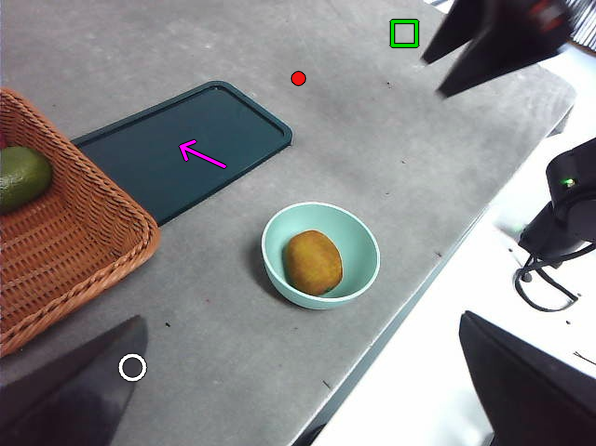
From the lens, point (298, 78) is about 70 centimetres away.
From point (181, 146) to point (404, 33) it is 57 centimetres.
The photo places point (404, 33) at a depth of 87 centimetres.
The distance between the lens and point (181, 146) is 54 centimetres.
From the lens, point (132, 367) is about 11 centimetres away.
